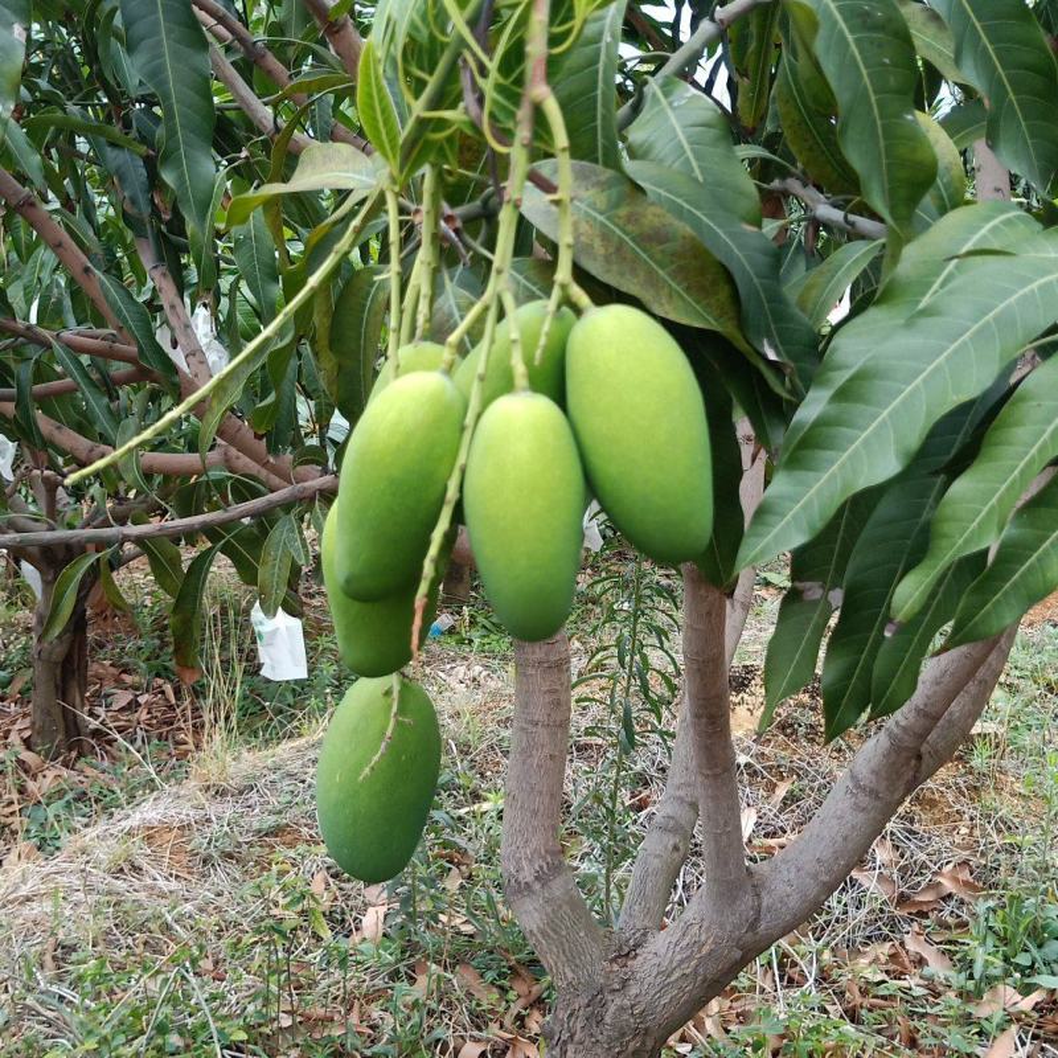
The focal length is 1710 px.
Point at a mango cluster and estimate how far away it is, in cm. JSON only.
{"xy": [512, 520], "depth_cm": 78.2}
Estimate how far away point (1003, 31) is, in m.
0.91
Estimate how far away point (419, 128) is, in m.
0.84
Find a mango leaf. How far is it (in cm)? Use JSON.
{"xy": [888, 568], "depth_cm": 90.5}
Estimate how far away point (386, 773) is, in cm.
95.1
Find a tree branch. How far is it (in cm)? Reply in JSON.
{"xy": [544, 820], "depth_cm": 154.0}
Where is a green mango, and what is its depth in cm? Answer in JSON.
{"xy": [640, 431], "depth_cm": 78.8}
